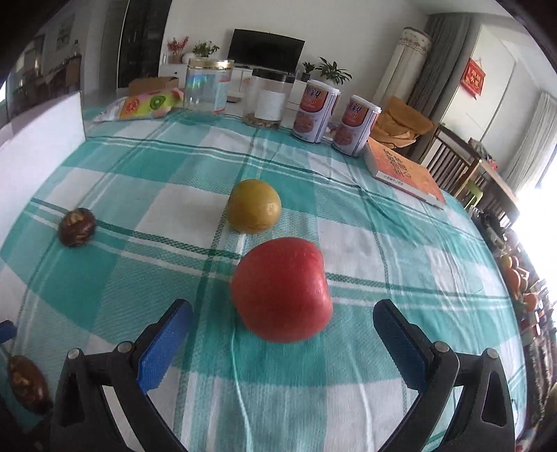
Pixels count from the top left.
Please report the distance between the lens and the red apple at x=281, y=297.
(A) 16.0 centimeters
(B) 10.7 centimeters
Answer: B
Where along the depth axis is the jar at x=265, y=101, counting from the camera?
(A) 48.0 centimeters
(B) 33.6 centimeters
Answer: B
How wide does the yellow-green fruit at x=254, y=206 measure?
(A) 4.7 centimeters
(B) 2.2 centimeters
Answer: A
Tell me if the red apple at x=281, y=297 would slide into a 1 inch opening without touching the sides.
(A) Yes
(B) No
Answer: B
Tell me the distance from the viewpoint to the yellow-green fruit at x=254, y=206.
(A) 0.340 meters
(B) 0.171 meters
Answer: B
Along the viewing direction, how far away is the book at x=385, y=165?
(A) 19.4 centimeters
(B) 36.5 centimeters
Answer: B
